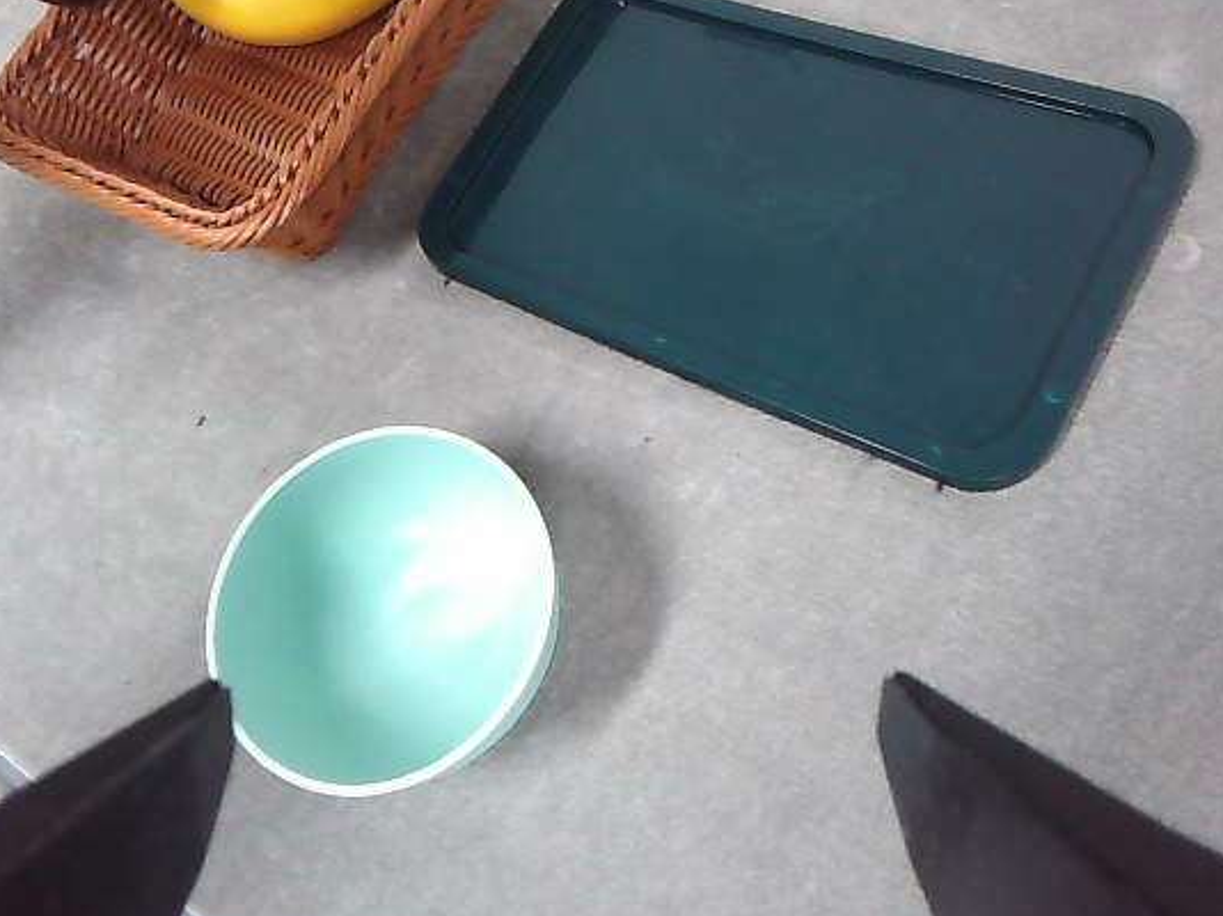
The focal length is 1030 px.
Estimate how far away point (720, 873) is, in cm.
32.2
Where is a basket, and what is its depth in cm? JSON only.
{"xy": [239, 111], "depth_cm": 50.3}
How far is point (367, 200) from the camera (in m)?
0.469
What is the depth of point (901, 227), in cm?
38.5
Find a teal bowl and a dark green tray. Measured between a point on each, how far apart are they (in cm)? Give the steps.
Teal bowl: at (381, 605), depth ~ 39.0 cm
Dark green tray: at (814, 223), depth ~ 39.7 cm
Gap across the image ~ 22.1 cm
Depth gap = 39.7 - 39.0 = 0.7 cm
Total distance = sqrt(gap across the image**2 + depth gap**2) = sqrt(22.1**2 + 0.7**2) = 22.1 cm
